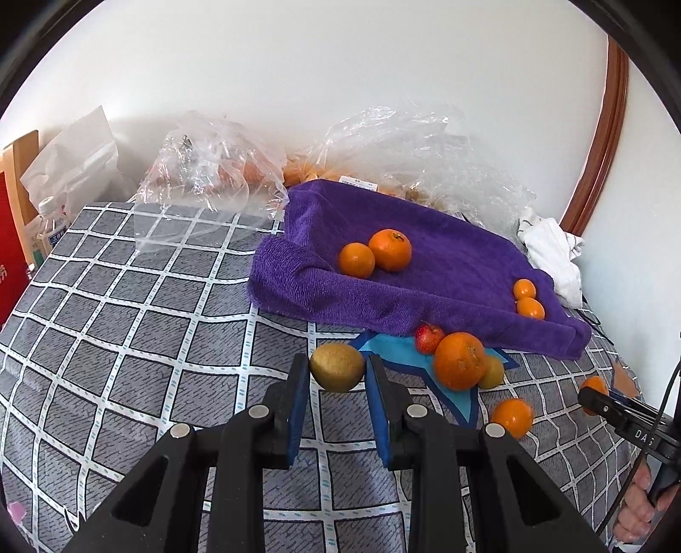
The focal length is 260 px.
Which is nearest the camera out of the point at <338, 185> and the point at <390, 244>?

the point at <390, 244>

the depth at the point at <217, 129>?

10.7 inches

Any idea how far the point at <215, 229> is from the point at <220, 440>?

8.5 inches

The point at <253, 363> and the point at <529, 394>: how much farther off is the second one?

1.3 inches

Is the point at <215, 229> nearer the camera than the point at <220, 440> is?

no

